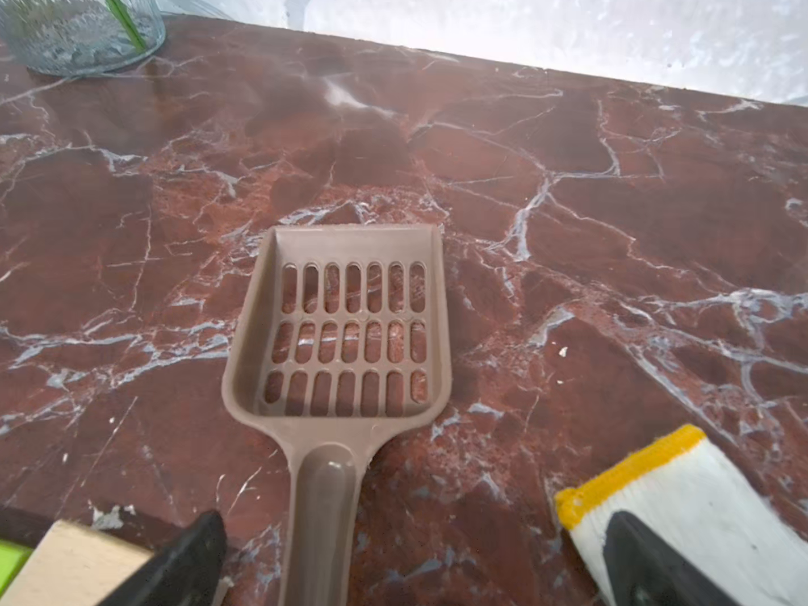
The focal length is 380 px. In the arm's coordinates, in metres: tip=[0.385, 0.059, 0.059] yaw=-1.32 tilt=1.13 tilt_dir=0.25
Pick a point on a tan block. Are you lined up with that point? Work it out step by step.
Tan block: pixel (57, 585)
Where the gripper would land, going straight down: (415, 557)
Gap right in the picture: about -0.110 m
Gap up in the picture: about -0.010 m
Picture right, in the arm's axes = (cos(yaw), sin(yaw)) = (cos(-1.32), sin(-1.32)) = (0.248, -0.969)
Picture up, in the arm's axes = (-sin(yaw), cos(yaw)) = (0.969, 0.248)
Move = gap right * picture right + gap up * picture up = -0.110 * (0.248, -0.969) + (-0.010) * (0.969, 0.248) = (-0.037, 0.104) m
New position = tip + move = (0.385, 0.059) + (-0.037, 0.104) = (0.348, 0.163) m
Distance to move = sqrt((-0.037)^2 + 0.104^2) = 0.110 m
Lined up (within 0.02 m)? 0.110 >= 0.02, so no
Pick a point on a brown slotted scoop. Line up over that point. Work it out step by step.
Brown slotted scoop: pixel (347, 331)
Where the gripper would land, going straight down: (415, 557)
Gap right in the picture: about -0.033 m
Gap up in the picture: about 0.088 m
Picture right, in the arm's axes = (cos(yaw), sin(yaw)) = (cos(-1.32), sin(-1.32)) = (0.248, -0.969)
Picture up, in the arm's axes = (-sin(yaw), cos(yaw)) = (0.969, 0.248)
Move = gap right * picture right + gap up * picture up = -0.033 * (0.248, -0.969) + 0.088 * (0.969, 0.248) = (0.077, 0.054) m
New position = tip + move = (0.385, 0.059) + (0.077, 0.054) = (0.462, 0.113) m
Distance to move = sqrt(0.077^2 + 0.054^2) = 0.094 m
Already lined up (within 0.02 m)? 0.094 >= 0.02, so no
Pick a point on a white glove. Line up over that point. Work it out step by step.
White glove: pixel (707, 525)
Where the gripper would land, going straight down: (415, 557)
Gap right in the picture: about 0.102 m
Gap up in the picture: about 0.009 m
Picture right, in the arm's axes = (cos(yaw), sin(yaw)) = (cos(-1.32), sin(-1.32)) = (0.248, -0.969)
Picture up, in the arm's axes = (-sin(yaw), cos(yaw)) = (0.969, 0.248)
Move = gap right * picture right + gap up * picture up = 0.102 * (0.248, -0.969) + 0.009 * (0.969, 0.248) = (0.034, -0.097) m
New position = tip + move = (0.385, 0.059) + (0.034, -0.097) = (0.419, -0.038) m
Distance to move = sqrt(0.034^2 + (-0.097)^2) = 0.103 m
Already lined up (within 0.02 m)? 0.103 >= 0.02, so no
